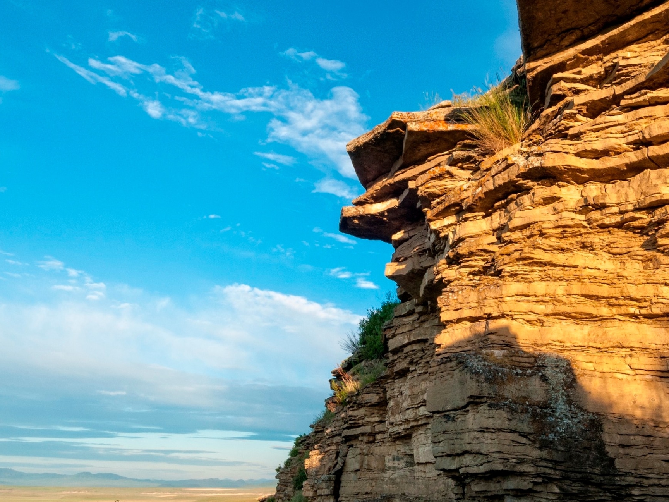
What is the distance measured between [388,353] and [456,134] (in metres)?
5.59

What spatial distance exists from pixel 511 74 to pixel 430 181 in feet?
12.3

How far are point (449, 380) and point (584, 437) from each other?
1.94 metres

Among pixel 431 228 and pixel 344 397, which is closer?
pixel 431 228

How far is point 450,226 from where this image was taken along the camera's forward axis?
36.1ft

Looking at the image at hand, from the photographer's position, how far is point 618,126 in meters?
9.09

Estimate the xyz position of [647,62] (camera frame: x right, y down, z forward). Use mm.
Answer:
(5511, -3298, 9317)

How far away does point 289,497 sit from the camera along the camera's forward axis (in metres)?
21.5

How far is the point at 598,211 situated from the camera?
344 inches

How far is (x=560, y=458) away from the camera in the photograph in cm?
731

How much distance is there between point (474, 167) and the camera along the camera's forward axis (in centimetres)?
1265

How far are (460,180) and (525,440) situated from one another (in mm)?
6296

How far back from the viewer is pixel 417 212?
1476 centimetres

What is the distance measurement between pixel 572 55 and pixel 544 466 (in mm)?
7514

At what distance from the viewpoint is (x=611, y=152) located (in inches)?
353

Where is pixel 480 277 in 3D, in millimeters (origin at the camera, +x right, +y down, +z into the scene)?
(2467, 431, 9362)

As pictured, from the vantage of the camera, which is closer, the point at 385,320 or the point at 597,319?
the point at 597,319

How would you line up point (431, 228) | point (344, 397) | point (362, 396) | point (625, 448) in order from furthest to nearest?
1. point (344, 397)
2. point (362, 396)
3. point (431, 228)
4. point (625, 448)

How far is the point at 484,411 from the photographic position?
7809 mm

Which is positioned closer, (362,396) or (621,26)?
(621,26)

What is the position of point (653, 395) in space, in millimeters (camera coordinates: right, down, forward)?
(4259, 1910, 7357)

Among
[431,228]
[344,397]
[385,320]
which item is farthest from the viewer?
[385,320]

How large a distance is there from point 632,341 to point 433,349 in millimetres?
4213
